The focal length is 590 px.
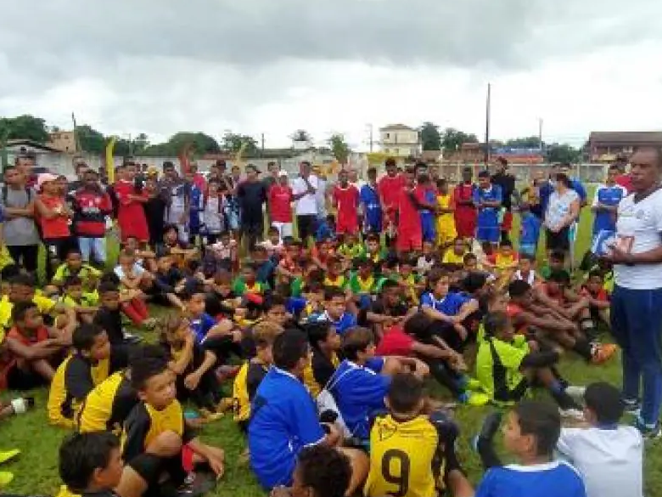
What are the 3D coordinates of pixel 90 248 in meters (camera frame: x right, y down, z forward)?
(-4.22, 0.01, 10.84)

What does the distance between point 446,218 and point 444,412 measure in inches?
295

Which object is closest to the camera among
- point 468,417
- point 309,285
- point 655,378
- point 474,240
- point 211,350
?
point 655,378

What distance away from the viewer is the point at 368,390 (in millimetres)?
4696

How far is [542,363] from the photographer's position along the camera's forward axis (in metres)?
5.57

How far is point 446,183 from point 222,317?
5901 mm

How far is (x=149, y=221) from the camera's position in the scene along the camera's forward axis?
12739mm

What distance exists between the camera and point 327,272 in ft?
30.0

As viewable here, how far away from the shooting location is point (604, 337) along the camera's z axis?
761 cm

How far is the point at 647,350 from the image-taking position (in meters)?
4.36

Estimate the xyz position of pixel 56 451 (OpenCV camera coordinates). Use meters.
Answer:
(-2.29, 1.71, 5.12)

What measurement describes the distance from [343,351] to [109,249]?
1127 centimetres

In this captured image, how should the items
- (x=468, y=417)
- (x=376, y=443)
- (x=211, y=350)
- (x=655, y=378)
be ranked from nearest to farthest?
(x=376, y=443)
(x=655, y=378)
(x=468, y=417)
(x=211, y=350)

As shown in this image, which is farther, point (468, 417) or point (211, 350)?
point (211, 350)

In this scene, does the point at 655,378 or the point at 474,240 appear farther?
the point at 474,240

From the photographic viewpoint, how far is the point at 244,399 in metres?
5.33

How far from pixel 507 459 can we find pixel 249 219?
30.7 feet

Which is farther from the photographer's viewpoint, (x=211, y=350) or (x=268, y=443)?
(x=211, y=350)

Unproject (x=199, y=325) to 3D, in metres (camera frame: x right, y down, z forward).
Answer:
(-1.54, 0.91, 7.06)

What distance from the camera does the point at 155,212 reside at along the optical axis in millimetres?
12758

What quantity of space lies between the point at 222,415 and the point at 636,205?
4.14m

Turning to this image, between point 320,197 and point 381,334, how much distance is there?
6695 millimetres

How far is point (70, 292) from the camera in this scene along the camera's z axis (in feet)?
25.6
